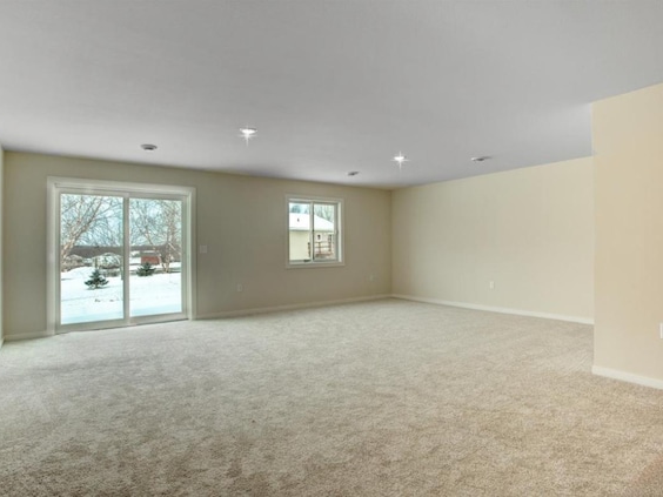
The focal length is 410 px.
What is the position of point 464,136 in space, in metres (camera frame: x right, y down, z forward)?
(1.44, -1.21, 4.49)

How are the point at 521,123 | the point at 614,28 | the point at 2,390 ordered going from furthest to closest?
the point at 521,123 > the point at 2,390 > the point at 614,28

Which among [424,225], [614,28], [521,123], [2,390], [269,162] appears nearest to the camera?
[614,28]

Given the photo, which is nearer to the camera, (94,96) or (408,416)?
(408,416)

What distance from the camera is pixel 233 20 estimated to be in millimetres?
2116

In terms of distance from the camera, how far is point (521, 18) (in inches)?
84.9

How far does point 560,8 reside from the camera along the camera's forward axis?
2.08 meters

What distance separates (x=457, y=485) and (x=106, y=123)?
4.01 meters

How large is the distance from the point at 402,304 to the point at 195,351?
416cm

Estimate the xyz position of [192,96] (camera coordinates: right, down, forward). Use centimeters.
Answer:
(-108, -118, 319)

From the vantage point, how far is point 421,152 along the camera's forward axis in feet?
17.1

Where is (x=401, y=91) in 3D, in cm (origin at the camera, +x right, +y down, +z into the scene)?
(53, -120, 314)

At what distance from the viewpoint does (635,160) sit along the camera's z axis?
3.24 meters

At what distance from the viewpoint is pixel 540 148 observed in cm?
508

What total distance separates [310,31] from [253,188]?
15.5 feet

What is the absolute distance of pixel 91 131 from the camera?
13.3 ft

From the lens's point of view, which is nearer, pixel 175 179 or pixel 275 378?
pixel 275 378

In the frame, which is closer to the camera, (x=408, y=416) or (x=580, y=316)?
(x=408, y=416)

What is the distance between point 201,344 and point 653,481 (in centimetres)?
396

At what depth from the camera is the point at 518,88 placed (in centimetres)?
314

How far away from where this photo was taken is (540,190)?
618cm

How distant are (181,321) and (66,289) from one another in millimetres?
1530

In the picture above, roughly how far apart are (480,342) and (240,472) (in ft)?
11.0
